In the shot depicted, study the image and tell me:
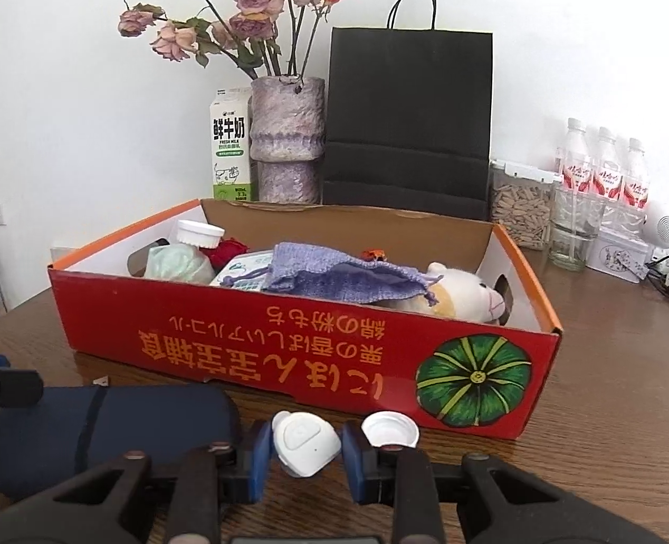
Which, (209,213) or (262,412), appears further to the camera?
(209,213)

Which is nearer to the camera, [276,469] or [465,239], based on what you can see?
[276,469]

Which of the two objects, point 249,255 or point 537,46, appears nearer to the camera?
point 249,255

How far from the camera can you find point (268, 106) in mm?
601

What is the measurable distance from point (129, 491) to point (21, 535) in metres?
0.026

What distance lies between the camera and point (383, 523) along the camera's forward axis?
5.71 inches

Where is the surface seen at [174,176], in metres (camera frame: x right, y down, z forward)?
(-0.363, -0.233, 0.846)

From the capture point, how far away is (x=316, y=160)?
0.665 m

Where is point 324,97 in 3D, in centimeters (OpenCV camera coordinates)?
(-1.2, -30.4, 63.6)

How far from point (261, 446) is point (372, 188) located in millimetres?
543

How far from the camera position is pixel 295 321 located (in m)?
0.192

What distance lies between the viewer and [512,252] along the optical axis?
0.292m

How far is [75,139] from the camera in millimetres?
896

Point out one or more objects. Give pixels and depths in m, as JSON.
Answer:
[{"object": "white-lidded jar", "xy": [200, 233], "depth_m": 0.311}, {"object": "plush toy", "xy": [459, 294], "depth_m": 0.254}, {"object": "small white case", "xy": [306, 439], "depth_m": 0.131}, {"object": "purple knit bag", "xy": [332, 273], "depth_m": 0.203}, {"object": "pale green cloth ball", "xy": [177, 265], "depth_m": 0.287}]

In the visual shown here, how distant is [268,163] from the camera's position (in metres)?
0.651

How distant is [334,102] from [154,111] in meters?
0.481

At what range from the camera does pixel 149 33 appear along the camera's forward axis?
73.3 cm

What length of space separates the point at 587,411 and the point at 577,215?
371 mm
